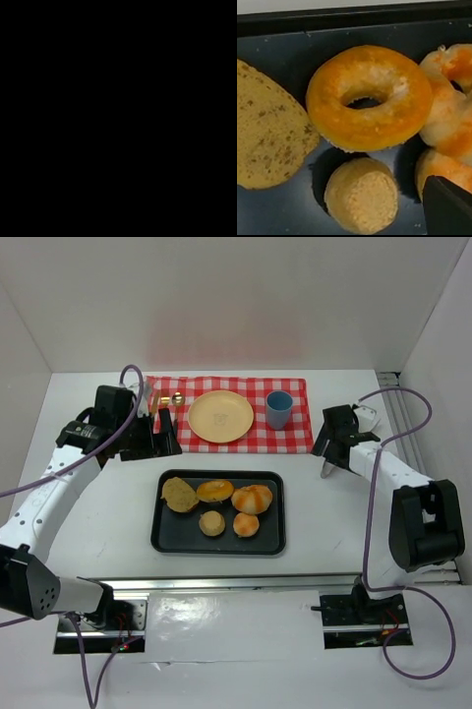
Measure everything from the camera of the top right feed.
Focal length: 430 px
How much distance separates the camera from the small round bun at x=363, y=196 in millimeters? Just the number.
351
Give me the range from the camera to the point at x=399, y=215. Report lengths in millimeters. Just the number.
415
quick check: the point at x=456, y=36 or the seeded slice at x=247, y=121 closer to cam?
seeded slice at x=247, y=121
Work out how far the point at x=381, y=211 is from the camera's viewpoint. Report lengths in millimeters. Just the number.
361
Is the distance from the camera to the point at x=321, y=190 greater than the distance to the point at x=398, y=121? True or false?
True
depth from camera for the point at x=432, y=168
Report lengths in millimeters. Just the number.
388
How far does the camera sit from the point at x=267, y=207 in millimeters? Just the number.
356
